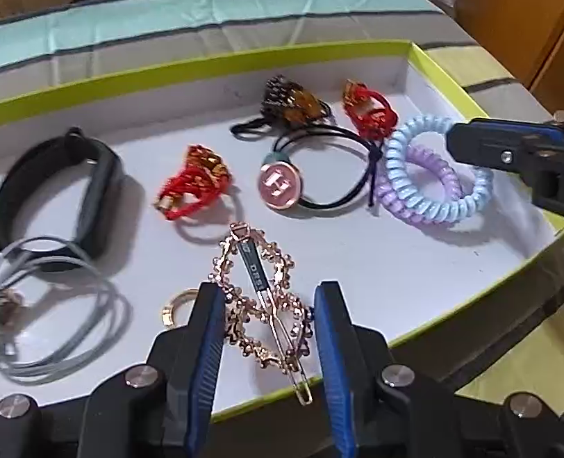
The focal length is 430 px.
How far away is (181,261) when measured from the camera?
167mm

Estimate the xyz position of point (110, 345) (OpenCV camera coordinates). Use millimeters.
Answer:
(-62, 43, 143)

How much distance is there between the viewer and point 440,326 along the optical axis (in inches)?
6.70

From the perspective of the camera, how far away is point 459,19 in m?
1.32

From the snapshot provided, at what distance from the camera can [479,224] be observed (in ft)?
0.67

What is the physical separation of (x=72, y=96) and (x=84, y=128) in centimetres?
1.9

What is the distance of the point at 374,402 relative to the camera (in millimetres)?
78

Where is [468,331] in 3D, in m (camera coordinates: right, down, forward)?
(0.081, 0.046, 0.171)

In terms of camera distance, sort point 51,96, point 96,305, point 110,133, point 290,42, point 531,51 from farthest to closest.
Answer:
point 531,51 > point 290,42 > point 110,133 > point 51,96 > point 96,305

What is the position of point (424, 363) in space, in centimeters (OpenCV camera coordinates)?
(5.7, 5.5, 16.1)

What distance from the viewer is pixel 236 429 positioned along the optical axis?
0.448ft

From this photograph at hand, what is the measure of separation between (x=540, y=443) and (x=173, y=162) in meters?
0.18

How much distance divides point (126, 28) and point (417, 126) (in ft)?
0.65

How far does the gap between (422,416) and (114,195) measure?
148mm

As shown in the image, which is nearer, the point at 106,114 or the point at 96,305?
the point at 96,305

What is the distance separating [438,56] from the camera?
29.5 centimetres

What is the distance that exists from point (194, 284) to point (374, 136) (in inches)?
4.86

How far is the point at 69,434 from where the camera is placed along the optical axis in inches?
2.63

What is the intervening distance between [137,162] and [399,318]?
13.6 cm

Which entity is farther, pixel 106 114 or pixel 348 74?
pixel 348 74

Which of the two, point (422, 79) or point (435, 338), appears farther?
point (422, 79)

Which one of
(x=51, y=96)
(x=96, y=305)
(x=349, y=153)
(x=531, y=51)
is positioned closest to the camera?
(x=96, y=305)

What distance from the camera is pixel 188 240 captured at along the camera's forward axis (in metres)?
0.17
